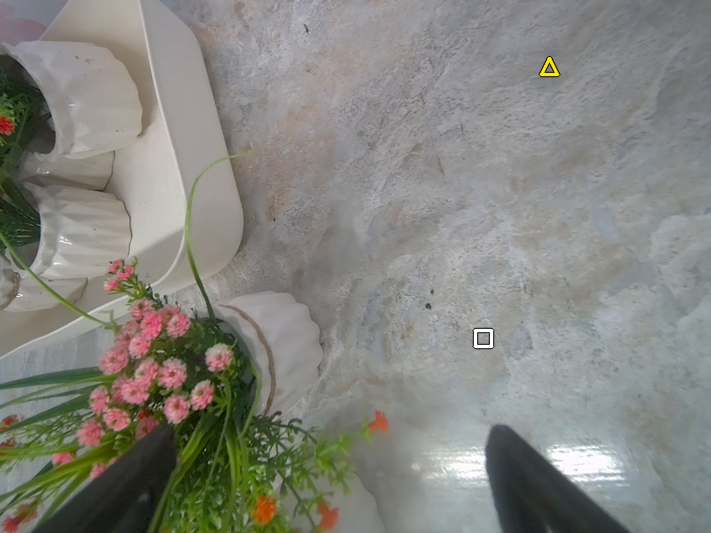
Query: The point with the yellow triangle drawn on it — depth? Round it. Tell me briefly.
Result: Around 0.22 m.
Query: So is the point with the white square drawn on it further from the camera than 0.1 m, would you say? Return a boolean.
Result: True
